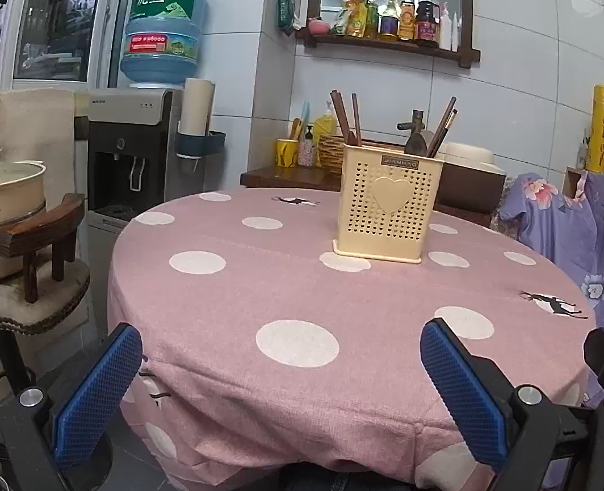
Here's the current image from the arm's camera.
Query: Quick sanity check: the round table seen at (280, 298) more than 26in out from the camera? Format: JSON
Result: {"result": false}
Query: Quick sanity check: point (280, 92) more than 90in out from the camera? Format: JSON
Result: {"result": false}
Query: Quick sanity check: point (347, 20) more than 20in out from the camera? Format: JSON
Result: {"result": true}
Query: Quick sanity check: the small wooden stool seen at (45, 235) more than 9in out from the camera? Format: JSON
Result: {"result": true}
